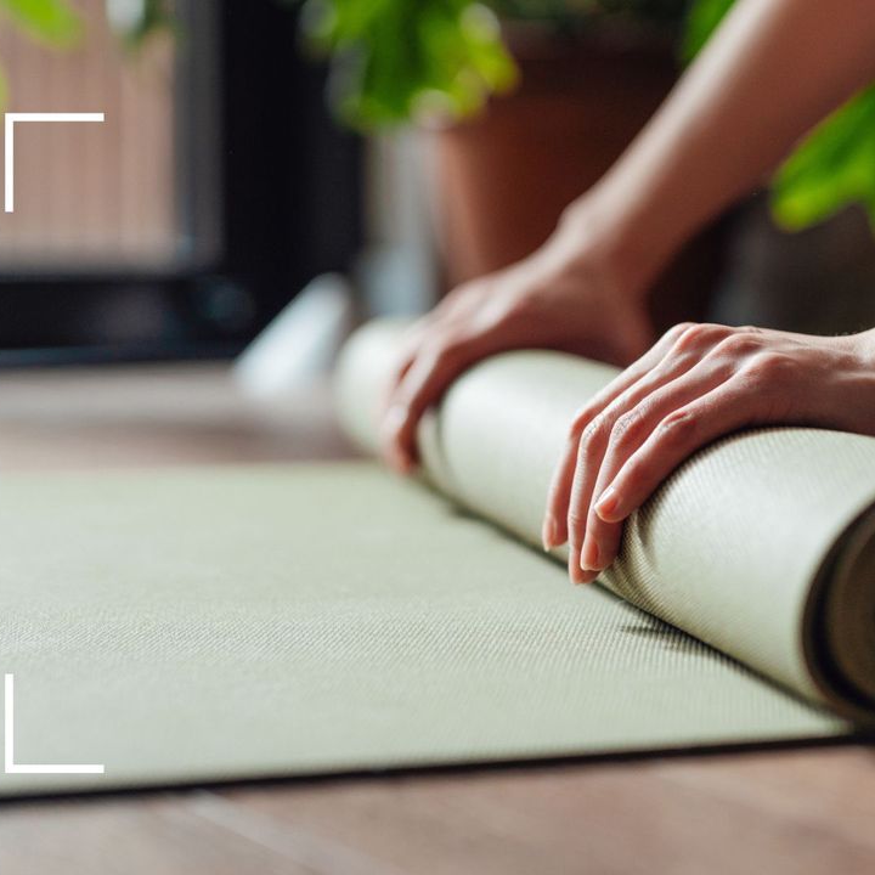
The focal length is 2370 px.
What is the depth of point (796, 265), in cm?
229.3
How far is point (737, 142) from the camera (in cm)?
123.2
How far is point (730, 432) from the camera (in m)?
0.898
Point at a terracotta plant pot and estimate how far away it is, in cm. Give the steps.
Location: (557, 158)
Edges: (445, 264), (675, 51)
Apparent size = sqrt((675 - 445)^2 + (264 - 51)^2) = 313 px
Physical size ≈ 27.0 cm
Distance from the camera = focal length * physical size / apparent size = 2370 * 27.0 / 313 = 204.4 cm
